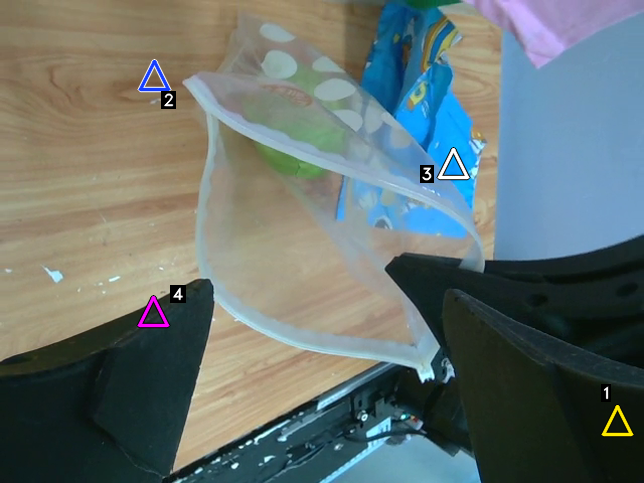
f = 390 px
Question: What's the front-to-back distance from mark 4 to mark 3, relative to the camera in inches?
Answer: Approximately 16.5 inches

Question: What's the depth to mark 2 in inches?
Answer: Approximately 12.6 inches

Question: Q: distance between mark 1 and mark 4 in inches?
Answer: Approximately 4.2 inches

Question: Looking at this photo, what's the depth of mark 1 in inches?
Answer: Approximately 2.3 inches

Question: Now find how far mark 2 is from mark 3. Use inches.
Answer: Approximately 14.8 inches

